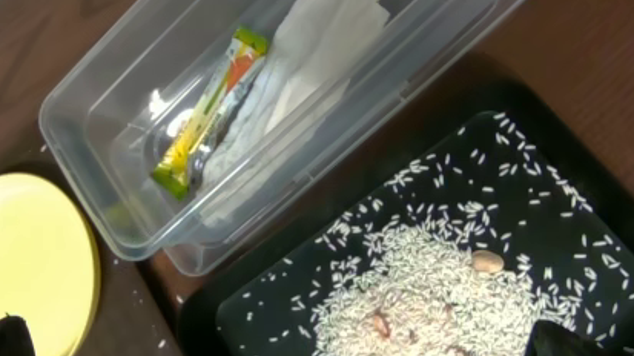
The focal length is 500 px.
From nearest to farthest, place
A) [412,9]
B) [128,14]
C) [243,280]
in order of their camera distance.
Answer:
[412,9] → [128,14] → [243,280]

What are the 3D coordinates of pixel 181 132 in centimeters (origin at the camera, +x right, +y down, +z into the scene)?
(-10.1, -3.4, 36.3)

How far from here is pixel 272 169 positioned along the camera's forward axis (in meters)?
0.323

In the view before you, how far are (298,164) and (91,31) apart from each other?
0.817 ft

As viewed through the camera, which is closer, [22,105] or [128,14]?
[128,14]

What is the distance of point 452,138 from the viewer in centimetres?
34.0

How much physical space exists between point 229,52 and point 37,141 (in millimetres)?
207

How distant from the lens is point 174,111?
0.383 m

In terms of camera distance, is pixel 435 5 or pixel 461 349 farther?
pixel 461 349

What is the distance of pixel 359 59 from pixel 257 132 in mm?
112

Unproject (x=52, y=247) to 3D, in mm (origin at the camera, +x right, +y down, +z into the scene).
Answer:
(-225, 59, 404)

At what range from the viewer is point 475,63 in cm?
34.3

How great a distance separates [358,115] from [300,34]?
0.074 m

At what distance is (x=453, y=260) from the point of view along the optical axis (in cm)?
32.6

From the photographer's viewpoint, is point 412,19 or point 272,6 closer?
point 412,19

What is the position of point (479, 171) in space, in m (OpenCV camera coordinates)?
(0.104, -0.004, 0.332)

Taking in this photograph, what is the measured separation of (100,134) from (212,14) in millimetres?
118

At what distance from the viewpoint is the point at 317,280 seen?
347 mm

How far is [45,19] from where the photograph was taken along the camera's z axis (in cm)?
45.6

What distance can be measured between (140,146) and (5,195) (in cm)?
14.5

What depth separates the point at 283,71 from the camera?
0.354 m

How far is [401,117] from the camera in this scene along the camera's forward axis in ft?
1.149

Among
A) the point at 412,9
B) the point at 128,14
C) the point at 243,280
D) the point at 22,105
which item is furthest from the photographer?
the point at 22,105
